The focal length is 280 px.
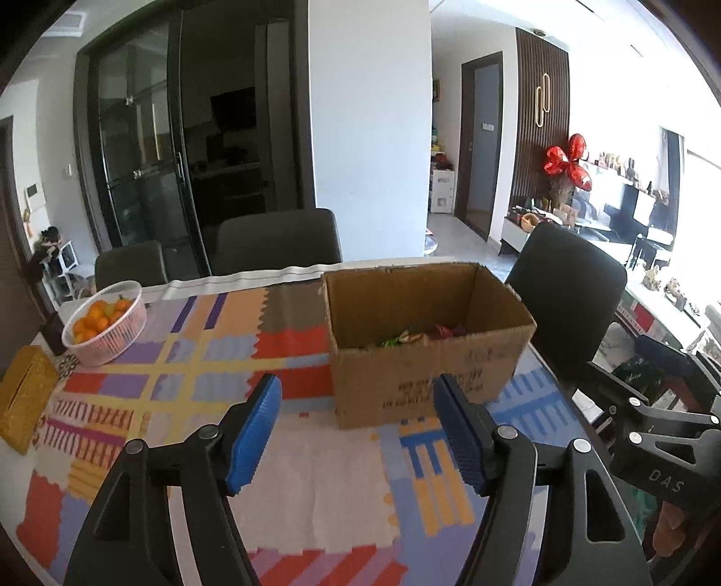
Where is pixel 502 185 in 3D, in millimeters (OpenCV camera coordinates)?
(1393, -1160, 2208)

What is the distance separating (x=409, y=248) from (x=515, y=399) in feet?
4.258

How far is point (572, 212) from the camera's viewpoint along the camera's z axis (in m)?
1.950

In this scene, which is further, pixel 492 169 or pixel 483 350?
pixel 492 169

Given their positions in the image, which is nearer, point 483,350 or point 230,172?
point 483,350

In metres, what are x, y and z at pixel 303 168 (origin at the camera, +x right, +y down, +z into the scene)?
(-0.264, -0.675, 1.217)

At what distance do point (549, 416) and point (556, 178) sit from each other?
2633mm

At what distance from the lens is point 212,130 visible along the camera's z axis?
261.8 centimetres

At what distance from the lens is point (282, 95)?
1087mm

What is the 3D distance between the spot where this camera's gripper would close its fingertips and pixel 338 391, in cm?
15.9

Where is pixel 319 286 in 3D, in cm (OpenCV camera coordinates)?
(-8.6, -4.7, 62.6)

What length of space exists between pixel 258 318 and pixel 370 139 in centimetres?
108.4

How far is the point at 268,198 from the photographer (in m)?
1.557

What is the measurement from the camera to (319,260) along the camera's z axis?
2.604 feet

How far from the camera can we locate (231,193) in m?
2.946

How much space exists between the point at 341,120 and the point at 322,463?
1.339 m

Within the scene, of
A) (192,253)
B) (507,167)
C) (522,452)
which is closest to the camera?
(522,452)

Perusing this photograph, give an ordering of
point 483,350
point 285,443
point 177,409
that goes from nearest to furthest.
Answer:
point 483,350 → point 285,443 → point 177,409

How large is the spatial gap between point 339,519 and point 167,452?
0.257 meters

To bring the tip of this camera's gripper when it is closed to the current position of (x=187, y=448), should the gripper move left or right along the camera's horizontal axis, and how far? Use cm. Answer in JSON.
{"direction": "left", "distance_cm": 5.2}

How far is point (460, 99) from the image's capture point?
2.563 metres

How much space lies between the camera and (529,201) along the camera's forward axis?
81.43 inches

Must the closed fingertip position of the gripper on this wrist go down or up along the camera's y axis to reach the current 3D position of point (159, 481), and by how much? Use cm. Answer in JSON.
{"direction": "down", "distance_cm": 2.0}

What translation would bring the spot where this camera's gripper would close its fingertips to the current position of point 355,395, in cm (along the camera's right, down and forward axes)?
(-0.2, 5.9, 15.3)

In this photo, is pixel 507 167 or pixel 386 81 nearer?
pixel 386 81

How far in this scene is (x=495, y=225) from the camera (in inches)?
96.99

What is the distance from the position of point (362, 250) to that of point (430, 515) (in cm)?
140.2
